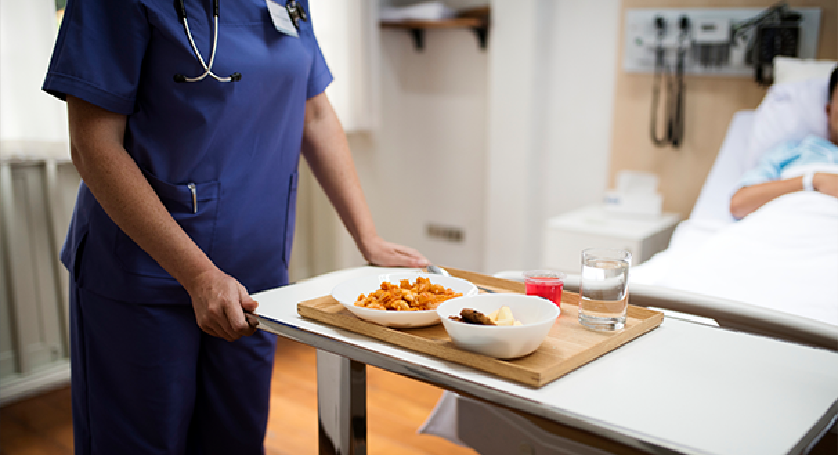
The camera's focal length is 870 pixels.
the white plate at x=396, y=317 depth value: 116 centimetres
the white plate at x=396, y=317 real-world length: 21 centimetres
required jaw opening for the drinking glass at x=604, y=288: 6 centimetres
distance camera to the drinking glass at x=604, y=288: 117 centimetres
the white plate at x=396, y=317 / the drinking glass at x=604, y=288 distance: 28 centimetres
